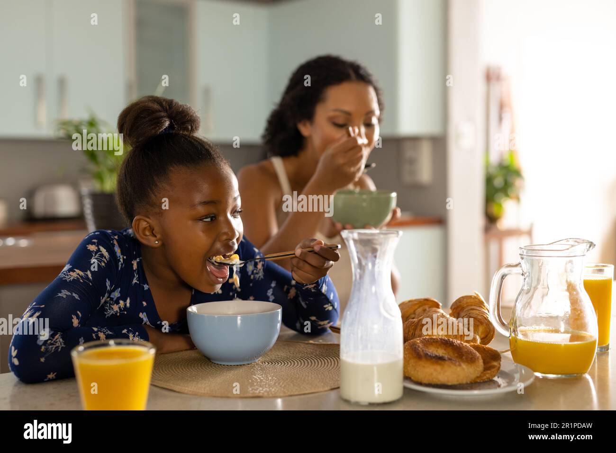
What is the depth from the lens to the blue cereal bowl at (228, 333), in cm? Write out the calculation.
Opposite edges: (188, 329), (280, 329)
Physical span across the line of sight ≈ 14.1 cm
Span in the image = 280 - 188 = 92 px
Focal length ≈ 690 px
Distance = focal length · physical span / span in the image = 690 · 14.1 / 92 = 105.8 cm
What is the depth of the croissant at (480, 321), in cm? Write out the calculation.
Opposite edges: (453, 301), (493, 338)
Physical span across the line of sight ≈ 9.0 cm
Span in the image = √((493 - 453)² + (338 - 301)²) = 54 px
Distance = focal length · physical span / span in the image = 690 · 9.0 / 54 = 115.0 cm
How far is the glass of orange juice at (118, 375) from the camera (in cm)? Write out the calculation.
Opposite edges: (71, 354), (155, 354)
Physical span across the line of sight ≈ 9.5 cm
Span in the image = 155 - 71 = 84 px
Distance = focal length · physical span / span in the image = 690 · 9.5 / 84 = 78.0 cm
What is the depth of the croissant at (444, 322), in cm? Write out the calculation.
Opposite edges: (403, 322), (473, 323)
Physical span across the line of sight ≈ 10.9 cm
Span in the image = √((473 - 403)² + (323 - 322)²) = 70 px
Distance = focal length · physical span / span in the image = 690 · 10.9 / 70 = 107.4 cm
